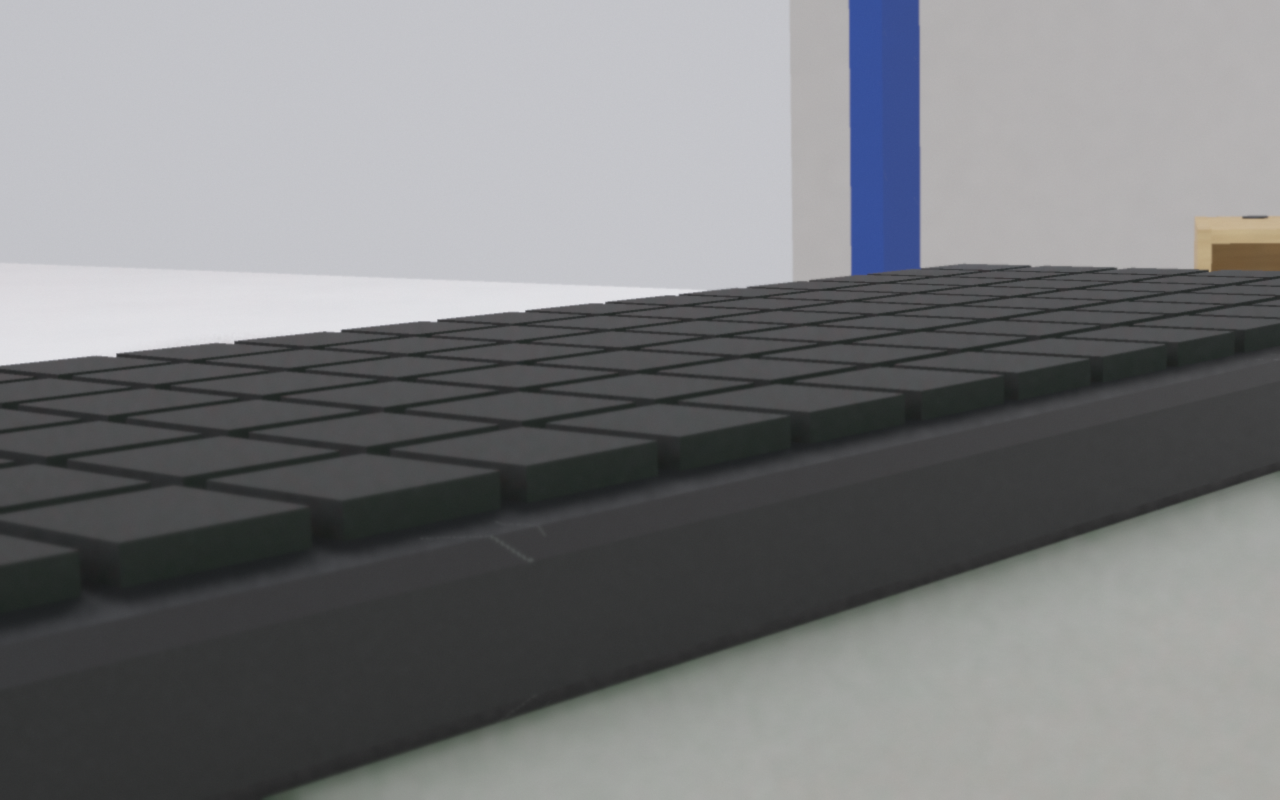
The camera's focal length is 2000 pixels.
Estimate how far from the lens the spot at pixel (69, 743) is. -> The depth at the spot at pixel (69, 743) is 0.117 m.
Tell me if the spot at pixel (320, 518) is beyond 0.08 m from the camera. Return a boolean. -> true
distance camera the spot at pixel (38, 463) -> In this image, the depth of the spot at pixel (38, 463) is roughly 0.170 m.
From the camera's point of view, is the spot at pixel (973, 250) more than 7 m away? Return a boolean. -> false
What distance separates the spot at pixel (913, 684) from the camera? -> The distance from the camera to the spot at pixel (913, 684) is 0.155 m.
